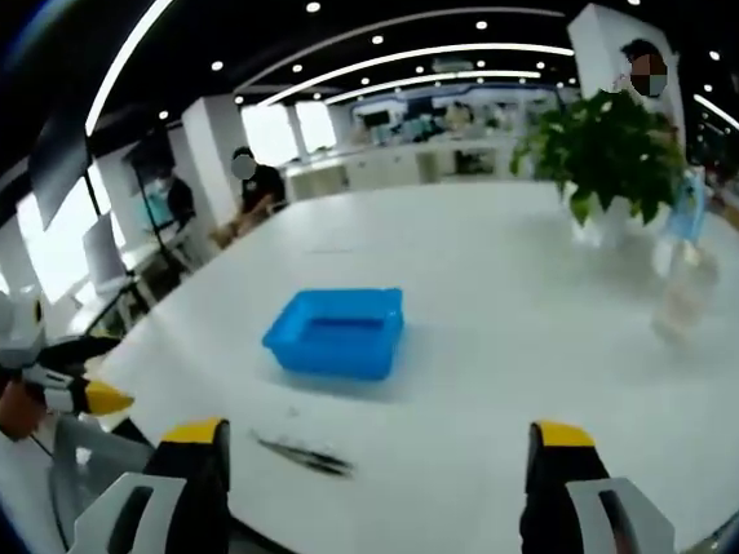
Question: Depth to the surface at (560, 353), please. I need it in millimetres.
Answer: Its depth is about 272 millimetres.

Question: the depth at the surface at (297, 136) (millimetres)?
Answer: Depth: 5059 millimetres.

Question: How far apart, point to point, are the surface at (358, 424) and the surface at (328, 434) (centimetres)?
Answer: They're about 3.5 centimetres apart.

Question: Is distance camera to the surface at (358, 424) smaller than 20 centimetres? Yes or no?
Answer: no

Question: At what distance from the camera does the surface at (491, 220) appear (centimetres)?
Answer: Its depth is about 64.8 centimetres.

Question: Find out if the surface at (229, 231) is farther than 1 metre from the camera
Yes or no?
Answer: yes

